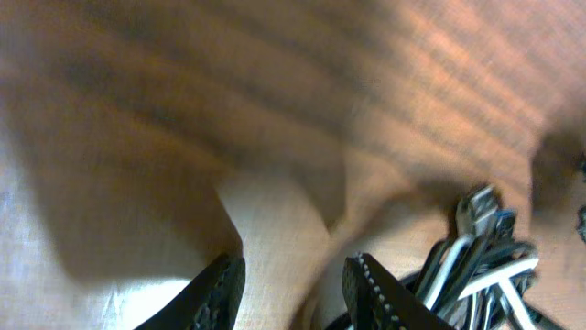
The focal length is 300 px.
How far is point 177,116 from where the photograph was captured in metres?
0.076

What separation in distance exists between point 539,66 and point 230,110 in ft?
0.433

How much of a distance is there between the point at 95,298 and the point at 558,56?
19.5cm

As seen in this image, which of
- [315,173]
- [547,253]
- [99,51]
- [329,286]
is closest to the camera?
[99,51]

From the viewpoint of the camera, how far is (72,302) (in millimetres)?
81

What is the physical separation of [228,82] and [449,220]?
114mm

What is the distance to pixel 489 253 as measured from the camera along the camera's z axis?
110 mm

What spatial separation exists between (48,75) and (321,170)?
0.244ft

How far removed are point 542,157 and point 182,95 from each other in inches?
6.69

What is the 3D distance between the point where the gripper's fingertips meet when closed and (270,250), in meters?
0.011

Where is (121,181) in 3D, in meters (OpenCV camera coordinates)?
(-0.045, 0.004, 0.076)

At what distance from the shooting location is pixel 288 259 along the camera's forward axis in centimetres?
10.6

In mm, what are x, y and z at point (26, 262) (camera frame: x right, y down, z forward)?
(-67, 24, 73)

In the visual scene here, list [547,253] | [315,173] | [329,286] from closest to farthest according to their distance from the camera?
1. [315,173]
2. [329,286]
3. [547,253]

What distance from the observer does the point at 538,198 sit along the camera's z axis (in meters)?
0.160

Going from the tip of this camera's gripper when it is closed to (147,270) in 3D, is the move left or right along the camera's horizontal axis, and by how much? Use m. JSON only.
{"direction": "left", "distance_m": 0.042}

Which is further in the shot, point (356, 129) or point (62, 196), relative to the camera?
point (356, 129)

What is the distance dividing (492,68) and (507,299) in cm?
9.4

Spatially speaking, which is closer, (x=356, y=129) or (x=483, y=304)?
(x=356, y=129)

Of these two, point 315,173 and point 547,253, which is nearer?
point 315,173

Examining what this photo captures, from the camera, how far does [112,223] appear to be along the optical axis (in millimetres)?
78

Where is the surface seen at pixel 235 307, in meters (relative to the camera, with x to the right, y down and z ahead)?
(-0.019, 0.047, 0.097)

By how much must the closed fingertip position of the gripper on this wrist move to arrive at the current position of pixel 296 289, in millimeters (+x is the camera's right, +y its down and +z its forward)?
(1, 13, 16)

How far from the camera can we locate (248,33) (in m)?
0.076

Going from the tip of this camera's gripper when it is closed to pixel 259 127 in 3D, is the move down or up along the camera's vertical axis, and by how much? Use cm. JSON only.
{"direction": "up", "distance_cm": 4.4}

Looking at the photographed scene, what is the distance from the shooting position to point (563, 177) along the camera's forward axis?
0.162 meters

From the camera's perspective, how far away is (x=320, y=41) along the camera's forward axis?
0.084m
